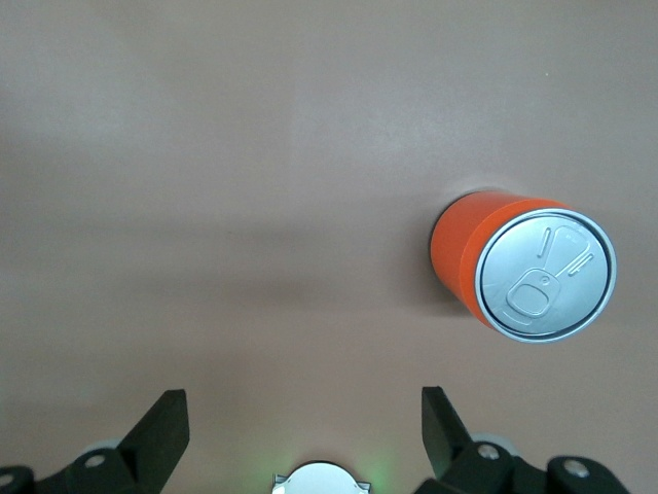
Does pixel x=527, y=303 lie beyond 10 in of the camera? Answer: Yes
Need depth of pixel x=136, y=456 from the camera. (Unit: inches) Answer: I'd estimate 4.5 in.
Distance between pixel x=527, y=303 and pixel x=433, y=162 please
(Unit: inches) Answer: About 10.7 in.
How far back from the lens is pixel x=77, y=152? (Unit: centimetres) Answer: The camera is 65.1 cm from pixel x=77, y=152.
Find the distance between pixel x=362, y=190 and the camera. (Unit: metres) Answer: It's about 0.648 m away.
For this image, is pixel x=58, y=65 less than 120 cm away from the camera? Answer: Yes
